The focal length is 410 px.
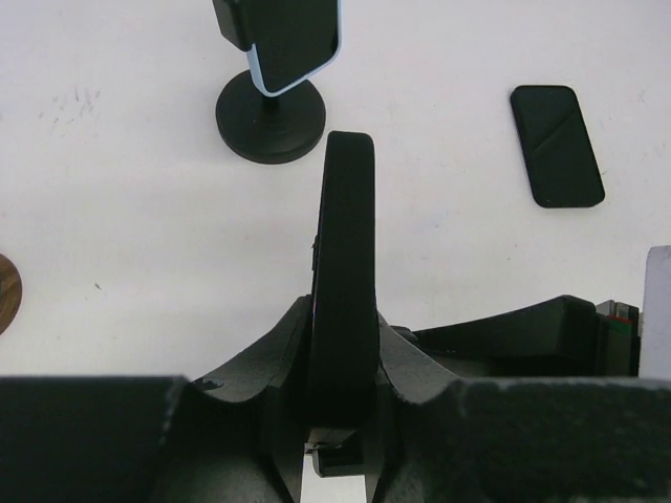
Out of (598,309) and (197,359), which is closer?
(598,309)

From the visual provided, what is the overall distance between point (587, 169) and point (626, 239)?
0.084 m

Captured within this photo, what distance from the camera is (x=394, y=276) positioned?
388mm

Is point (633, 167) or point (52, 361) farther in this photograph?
point (633, 167)

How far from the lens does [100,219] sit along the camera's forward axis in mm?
376

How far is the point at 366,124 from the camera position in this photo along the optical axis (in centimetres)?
43.8

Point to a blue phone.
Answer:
[288,43]

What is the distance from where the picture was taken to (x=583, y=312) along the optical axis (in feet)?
0.431

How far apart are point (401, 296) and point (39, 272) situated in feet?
1.055

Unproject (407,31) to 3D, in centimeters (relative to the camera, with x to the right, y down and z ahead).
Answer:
(8.3, -26.9, 48.6)

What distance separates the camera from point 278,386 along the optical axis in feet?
0.236

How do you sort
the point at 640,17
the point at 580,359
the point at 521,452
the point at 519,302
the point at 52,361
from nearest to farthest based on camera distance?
the point at 521,452 → the point at 580,359 → the point at 52,361 → the point at 519,302 → the point at 640,17

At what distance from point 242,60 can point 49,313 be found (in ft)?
1.040

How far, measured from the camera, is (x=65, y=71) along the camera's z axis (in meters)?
0.422

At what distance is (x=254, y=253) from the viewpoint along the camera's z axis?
0.381 m

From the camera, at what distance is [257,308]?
0.365 m

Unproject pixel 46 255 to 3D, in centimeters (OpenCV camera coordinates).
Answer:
(-25.9, -0.3, 36.1)

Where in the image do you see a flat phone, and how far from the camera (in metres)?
(556,145), 0.446 metres

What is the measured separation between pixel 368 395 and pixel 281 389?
24 millimetres
